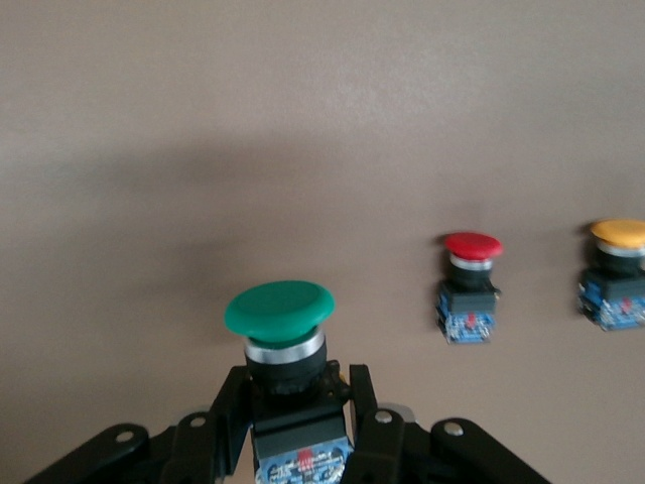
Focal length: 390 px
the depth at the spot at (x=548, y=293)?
~30.4 cm
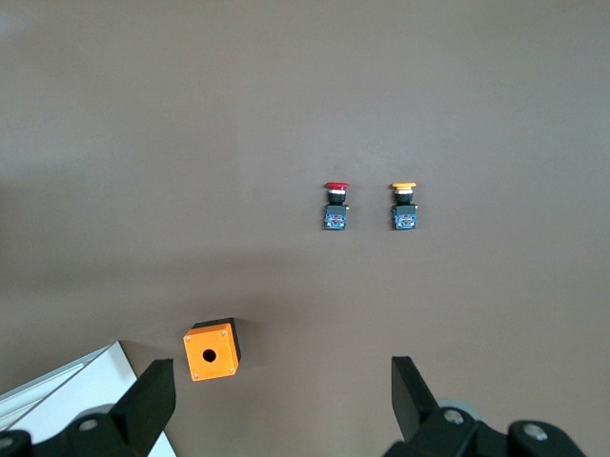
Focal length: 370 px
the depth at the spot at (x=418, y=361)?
~65.6 cm
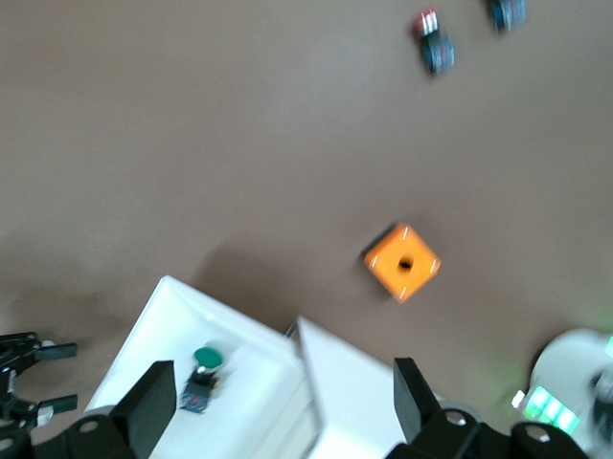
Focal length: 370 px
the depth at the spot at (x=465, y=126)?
~55.7 cm
